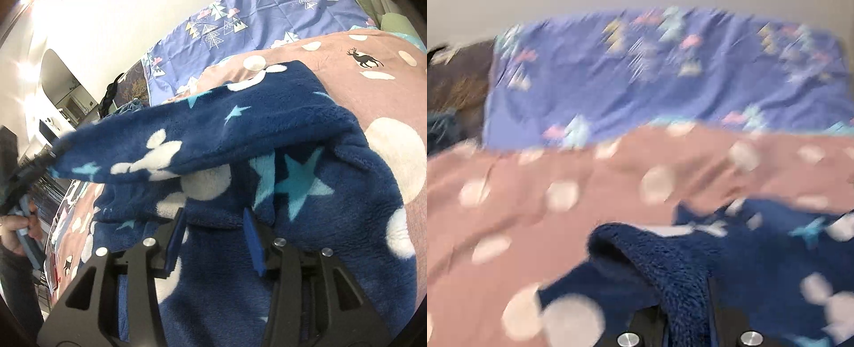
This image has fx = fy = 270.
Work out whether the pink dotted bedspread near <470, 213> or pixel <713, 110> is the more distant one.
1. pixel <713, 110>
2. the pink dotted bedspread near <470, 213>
1

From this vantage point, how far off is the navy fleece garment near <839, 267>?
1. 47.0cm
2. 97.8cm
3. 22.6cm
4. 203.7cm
3

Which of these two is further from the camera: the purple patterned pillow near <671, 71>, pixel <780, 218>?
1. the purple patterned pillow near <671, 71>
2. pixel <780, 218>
1

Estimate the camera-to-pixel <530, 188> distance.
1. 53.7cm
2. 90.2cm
1

